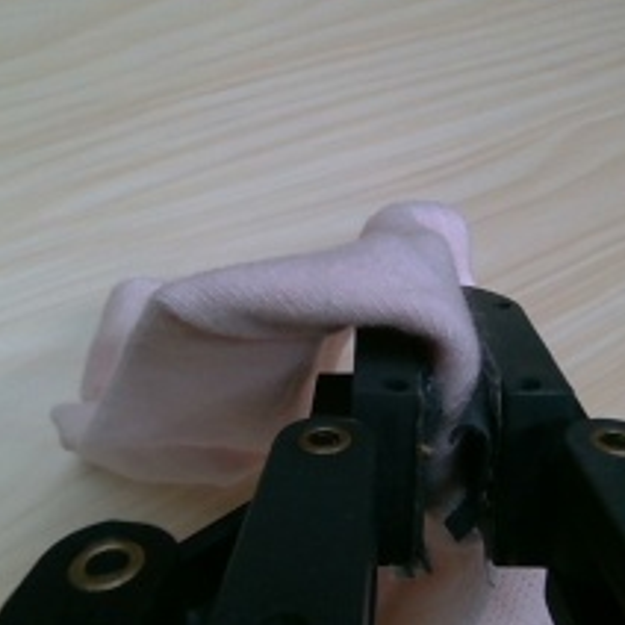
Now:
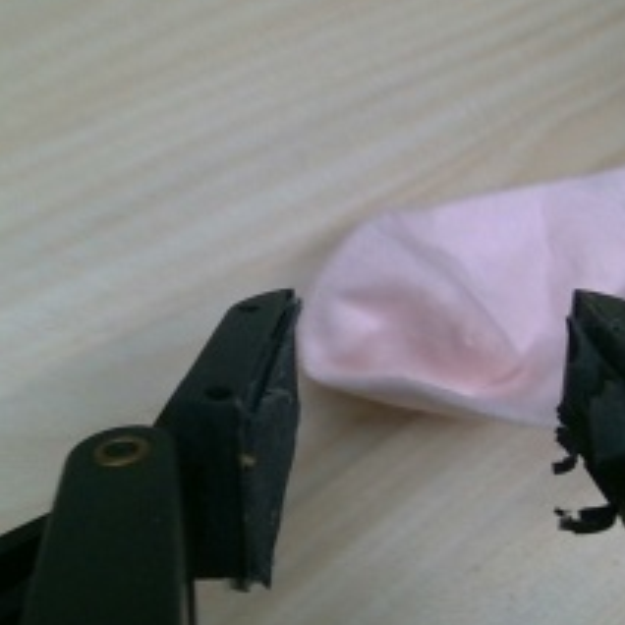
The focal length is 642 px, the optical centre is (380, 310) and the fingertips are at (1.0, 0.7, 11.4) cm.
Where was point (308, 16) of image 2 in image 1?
[386, 35]
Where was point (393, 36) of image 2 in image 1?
[450, 57]
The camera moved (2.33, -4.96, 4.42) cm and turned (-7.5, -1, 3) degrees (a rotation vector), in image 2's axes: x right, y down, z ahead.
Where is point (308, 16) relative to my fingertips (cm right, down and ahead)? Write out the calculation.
Match in image 1: (386, 35)
Lens distortion: small
Without the rotation = (386, 35) rotated by (7.5, 1, -3) degrees = (380, -71)
Shift in y = -71 − 16 = -87 px
Pixels from centre = -71 − 310 = -381 px
Depth = (focal length × move down − pixels from centre × move ahead) / shift = (642 × (-4.96) − (-381) × 4.42) / (-87) = (-3184.32 − (-1684.02)) / (-87) = -1500.3 / (-87) = 17.2 cm
Right of the camera = (x − centre x) × depth / focal length = (308 − 380) × 17.2 / 642 = -1.9 cm
Down from the camera = (y − centre y) × depth / focal length = (16 − 310) × 17.2 / 642 = -7.9 cm
Offset = (right, down, depth) − fingertips = (-1.9, -7.9, 17.2) − (1.0, 0.7, 11.4) = (-2.9, -8.6, 5.8) cm
If I closed now, would that point be between the fingertips? no
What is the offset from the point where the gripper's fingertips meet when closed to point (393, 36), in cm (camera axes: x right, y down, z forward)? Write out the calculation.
Match in image 1: (450, 57)
Lens distortion: small
Without the rotation = (450, 57) rotated by (7.5, 1, -3) degrees = (450, -51)
Shift in y = -51 − 36 = -87 px
Pixels from centre = -51 − 310 = -361 px
Depth = (focal length × move down − pixels from centre × move ahead) / shift = (642 × (-4.96) − (-361) × 4.42) / (-87) = (-3184.32 − (-1595.62)) / (-87) = -1588.7 / (-87) = 18.3 cm
Right of the camera = (x − centre x) × depth / focal length = (393 − 380) × 18.3 / 642 = 0.4 cm
Down from the camera = (y − centre y) × depth / focal length = (36 − 310) × 18.3 / 642 = -7.8 cm
Offset = (right, down, depth) − fingertips = (0.4, -7.8, 18.3) − (1.0, 0.7, 11.4) = (-0.6, -8.5, 6.9) cm
If I closed now, would that point be between the fingertips? no
